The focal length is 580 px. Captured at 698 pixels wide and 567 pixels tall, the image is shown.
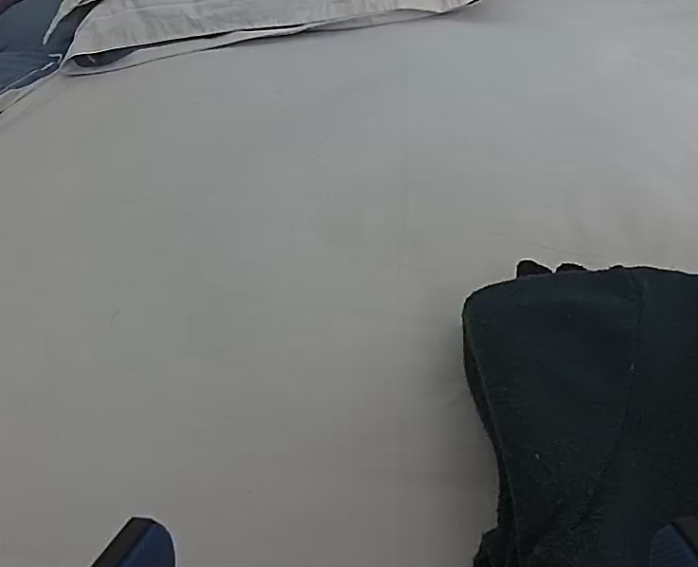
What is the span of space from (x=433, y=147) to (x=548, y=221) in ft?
0.434

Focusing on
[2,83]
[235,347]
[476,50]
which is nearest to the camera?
[235,347]

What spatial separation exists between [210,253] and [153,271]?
0.040 m

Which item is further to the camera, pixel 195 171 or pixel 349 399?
pixel 195 171

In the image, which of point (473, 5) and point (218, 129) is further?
point (473, 5)

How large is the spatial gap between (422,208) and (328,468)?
0.689 feet

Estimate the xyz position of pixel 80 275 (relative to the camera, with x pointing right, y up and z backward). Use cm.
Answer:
(-19.0, 0.9, -37.7)

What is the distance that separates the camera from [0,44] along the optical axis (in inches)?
37.59

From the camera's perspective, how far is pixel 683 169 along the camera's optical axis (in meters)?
0.420

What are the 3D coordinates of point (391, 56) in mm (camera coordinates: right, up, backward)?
(45, 273, -650)

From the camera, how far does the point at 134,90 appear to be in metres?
0.680

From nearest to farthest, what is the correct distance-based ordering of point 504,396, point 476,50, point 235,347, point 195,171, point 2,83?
point 504,396 → point 235,347 → point 195,171 → point 476,50 → point 2,83

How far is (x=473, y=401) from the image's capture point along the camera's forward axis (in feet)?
0.858

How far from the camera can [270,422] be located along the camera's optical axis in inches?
10.40

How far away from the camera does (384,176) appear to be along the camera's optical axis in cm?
43.1

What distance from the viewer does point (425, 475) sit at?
0.234 metres

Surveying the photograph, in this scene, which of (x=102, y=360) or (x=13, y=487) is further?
(x=102, y=360)

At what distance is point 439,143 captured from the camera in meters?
0.467

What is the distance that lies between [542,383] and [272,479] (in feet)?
0.411

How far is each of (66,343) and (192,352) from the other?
0.299 ft

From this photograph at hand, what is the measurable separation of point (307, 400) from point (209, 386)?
0.172 feet

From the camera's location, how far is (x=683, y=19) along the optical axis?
31.74 inches

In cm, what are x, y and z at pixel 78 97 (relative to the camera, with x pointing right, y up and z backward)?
(-37.7, 26.1, -70.4)
